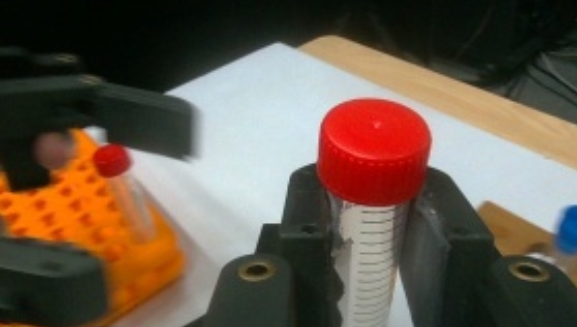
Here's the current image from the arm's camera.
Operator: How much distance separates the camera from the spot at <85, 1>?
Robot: 34.4 in.
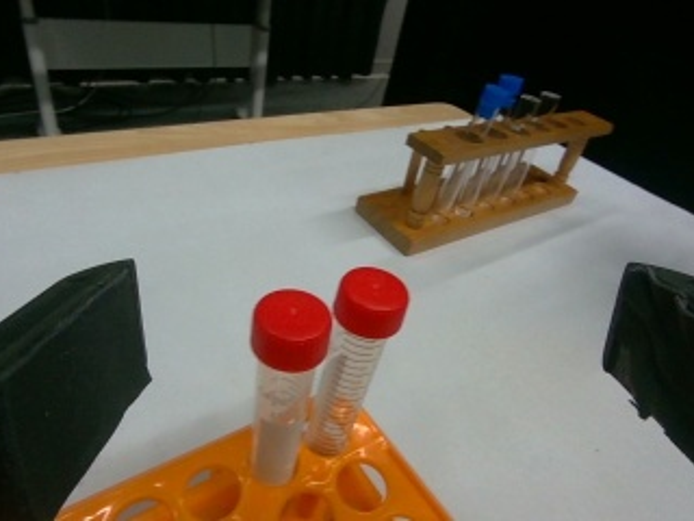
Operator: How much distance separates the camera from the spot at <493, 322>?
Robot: 12.6 in.
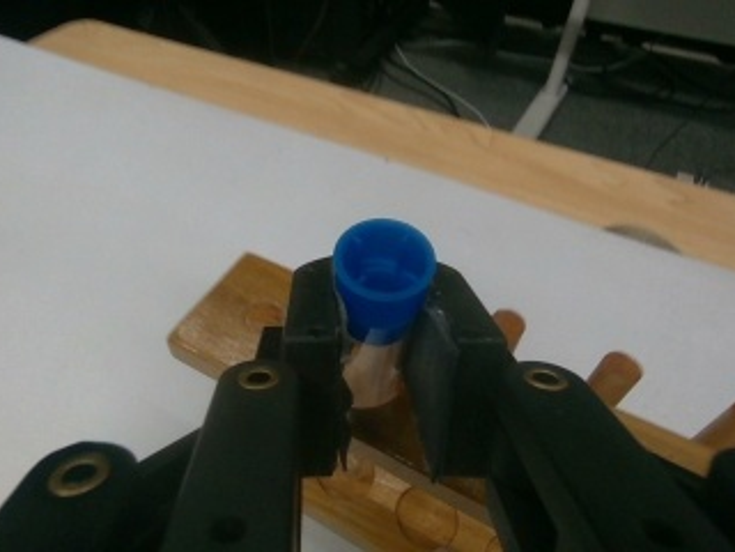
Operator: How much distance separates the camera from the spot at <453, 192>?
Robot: 11.6 in.
